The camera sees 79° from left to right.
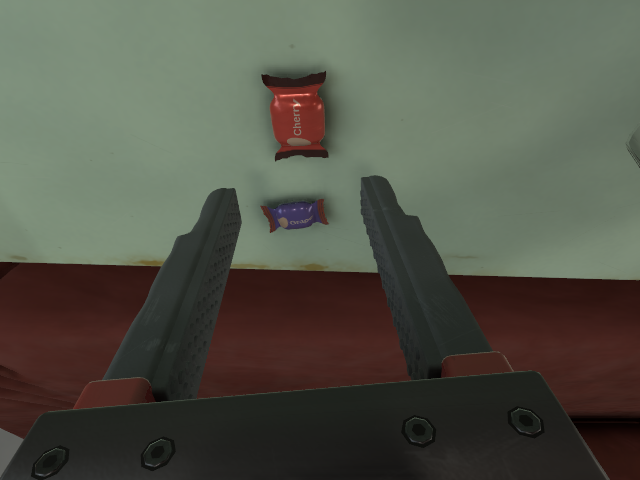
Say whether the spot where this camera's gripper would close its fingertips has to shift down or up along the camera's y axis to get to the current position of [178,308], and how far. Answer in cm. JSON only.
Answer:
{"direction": "down", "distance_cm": 3.4}

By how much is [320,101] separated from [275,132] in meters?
0.03

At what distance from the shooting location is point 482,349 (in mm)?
80

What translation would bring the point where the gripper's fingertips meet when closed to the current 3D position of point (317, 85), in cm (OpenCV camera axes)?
(0.7, -5.8, 2.3)

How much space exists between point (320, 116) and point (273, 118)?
24 mm

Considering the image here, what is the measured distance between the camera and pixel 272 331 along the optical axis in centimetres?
41.8

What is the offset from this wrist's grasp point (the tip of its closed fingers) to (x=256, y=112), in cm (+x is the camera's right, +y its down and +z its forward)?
(-2.5, -5.1, 4.0)

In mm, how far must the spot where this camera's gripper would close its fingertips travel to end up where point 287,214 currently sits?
88

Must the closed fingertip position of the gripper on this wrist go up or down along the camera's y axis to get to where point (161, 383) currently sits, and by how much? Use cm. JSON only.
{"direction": "down", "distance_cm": 4.6}

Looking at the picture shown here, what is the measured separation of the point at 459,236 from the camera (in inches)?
11.68

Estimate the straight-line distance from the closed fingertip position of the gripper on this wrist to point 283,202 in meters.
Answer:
0.10

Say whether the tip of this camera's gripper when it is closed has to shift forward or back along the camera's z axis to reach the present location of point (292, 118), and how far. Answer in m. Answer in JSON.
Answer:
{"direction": "forward", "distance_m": 0.030}

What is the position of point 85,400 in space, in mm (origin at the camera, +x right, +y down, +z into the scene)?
(-44, 30, 73)

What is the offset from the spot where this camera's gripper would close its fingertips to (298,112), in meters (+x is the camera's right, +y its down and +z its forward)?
(-0.002, -0.046, 0.027)

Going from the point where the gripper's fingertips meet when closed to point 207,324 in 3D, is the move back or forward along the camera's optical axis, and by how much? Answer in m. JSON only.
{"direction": "back", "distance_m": 0.060}

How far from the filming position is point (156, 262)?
308mm

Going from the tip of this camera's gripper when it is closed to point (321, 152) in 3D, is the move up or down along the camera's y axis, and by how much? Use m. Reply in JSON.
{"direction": "up", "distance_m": 0.033}

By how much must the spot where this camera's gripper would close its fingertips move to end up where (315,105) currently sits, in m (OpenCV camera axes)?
(0.006, -0.050, 0.027)

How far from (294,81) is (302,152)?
0.04 m

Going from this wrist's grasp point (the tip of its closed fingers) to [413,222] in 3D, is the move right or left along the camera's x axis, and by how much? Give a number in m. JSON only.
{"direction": "right", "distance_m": 0.039}
